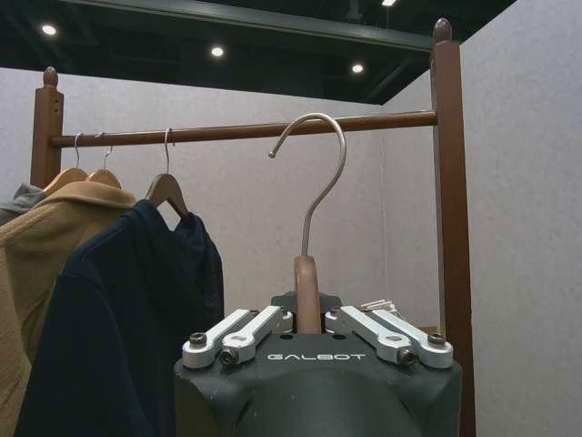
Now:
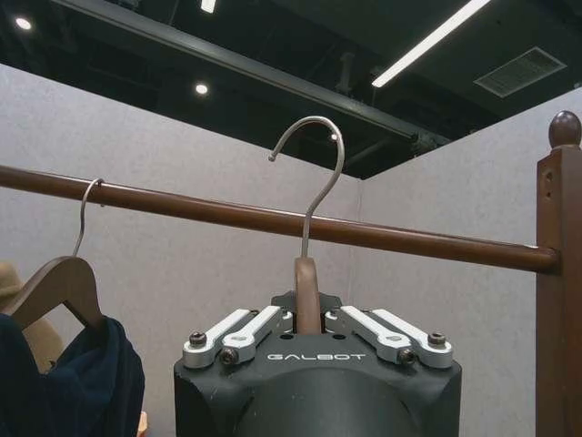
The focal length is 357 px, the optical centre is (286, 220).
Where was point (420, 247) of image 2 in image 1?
[359, 126]
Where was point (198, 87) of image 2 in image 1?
[214, 51]
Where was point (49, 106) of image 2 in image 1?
[97, 99]
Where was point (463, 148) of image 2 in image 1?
[465, 52]
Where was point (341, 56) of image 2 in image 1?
out of view
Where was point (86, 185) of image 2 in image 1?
[164, 133]
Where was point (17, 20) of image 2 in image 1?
[43, 28]
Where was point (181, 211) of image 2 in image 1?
[219, 136]
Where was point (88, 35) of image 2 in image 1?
[104, 26]
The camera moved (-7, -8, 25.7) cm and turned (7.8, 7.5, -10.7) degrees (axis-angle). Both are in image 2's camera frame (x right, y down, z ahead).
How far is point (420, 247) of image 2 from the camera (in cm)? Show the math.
In image 1: (359, 126)
Lens distortion: small
With the camera's turn undone = (359, 126) rotated by (-7.8, -7.5, 10.7) degrees = (321, 188)
Disparity in x = 321 - 420 = -99 px
Pixels from centre = 321 - 286 = 35 px
Depth = (focal length × move right - pixels from centre × move ahead) / disparity = (357 × (-7) - 35 × 25.7) / (-99) = (-2499 - 899.5) / (-99) = -3398.5 / (-99) = 34.3 cm
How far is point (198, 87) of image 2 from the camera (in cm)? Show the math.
In image 1: (214, 51)
Lens distortion: small
With the camera's turn undone = (214, 51) rotated by (-7.8, -7.5, 10.7) degrees = (197, 89)
Disparity in y = 89 - 87 = 2 px, too small to triangulate
Depth by eye ≈ 467.5 cm
